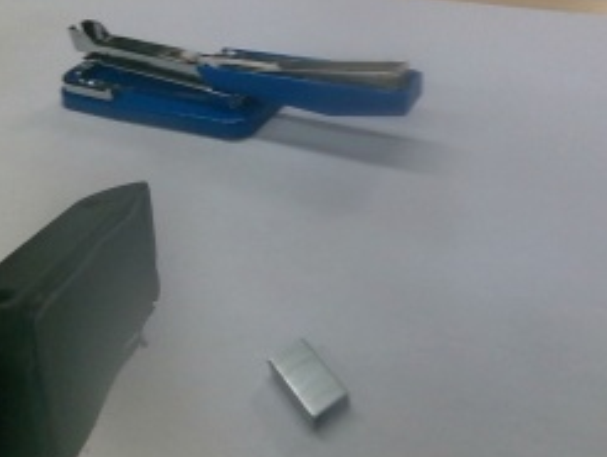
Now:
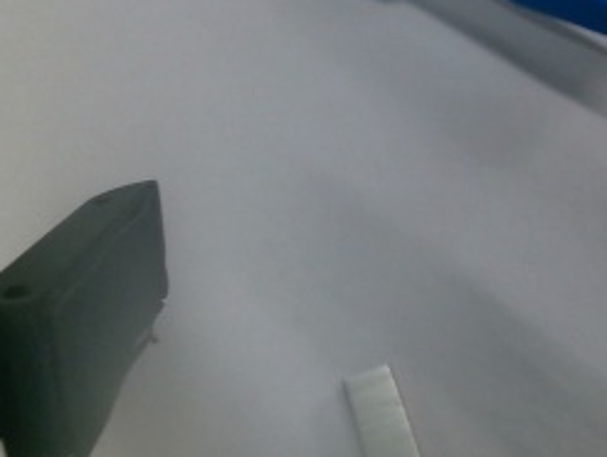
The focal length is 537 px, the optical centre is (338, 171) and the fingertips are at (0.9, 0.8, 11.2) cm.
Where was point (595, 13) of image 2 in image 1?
[376, 104]
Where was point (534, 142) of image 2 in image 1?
[368, 194]
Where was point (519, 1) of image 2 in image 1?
[329, 114]
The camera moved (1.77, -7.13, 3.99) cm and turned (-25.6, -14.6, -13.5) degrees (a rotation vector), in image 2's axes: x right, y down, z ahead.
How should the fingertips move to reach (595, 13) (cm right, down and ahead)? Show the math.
In image 1: (376, 104)
Lens distortion: small
Corrected for the turn = (376, 104) rotated by (25.6, 14.6, 13.5) degrees = (593, -153)
Disparity in y = -153 - 13 = -166 px
Pixels from centre = -153 - 171 = -324 px
Depth = (focal length * move down - pixels from centre * move ahead) / disparity = (537 * (-7.13) - (-324) * 3.99) / (-166) = (-3828.81 - (-1292.76)) / (-166) = -2536.05 / (-166) = 15.3 cm
Right of the camera = (x - centre x) * depth / focal length = (595 - 338) * 15.3 / 537 = 7.3 cm
Down from the camera = (y - centre y) * depth / focal length = (13 - 171) * 15.3 / 537 = -4.5 cm
From the fingertips = (right, down, depth) - fingertips = (7.3, -4.5, 15.3) - (0.9, 0.8, 11.2) = (6.4, -5.3, 4.1) cm
Would closing now pinch that exact spot? no
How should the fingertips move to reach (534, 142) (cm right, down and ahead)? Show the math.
In image 1: (368, 194)
Lens distortion: small
Corrected for the turn = (368, 194) rotated by (25.6, 14.6, 13.5) degrees = (544, -37)
Disparity in y = -37 - 142 = -179 px
Pixels from centre = -37 - 171 = -208 px
Depth = (focal length * move down - pixels from centre * move ahead) / disparity = (537 * (-7.13) - (-208) * 3.99) / (-179) = (-3828.81 - (-829.92)) / (-179) = -2998.89 / (-179) = 16.8 cm
Right of the camera = (x - centre x) * depth / focal length = (534 - 338) * 16.8 / 537 = 6.1 cm
Down from the camera = (y - centre y) * depth / focal length = (142 - 171) * 16.8 / 537 = -0.9 cm
From the fingertips = (right, down, depth) - fingertips = (6.1, -0.9, 16.8) - (0.9, 0.8, 11.2) = (5.2, -1.7, 5.6) cm
Would closing now pinch that exact spot? no
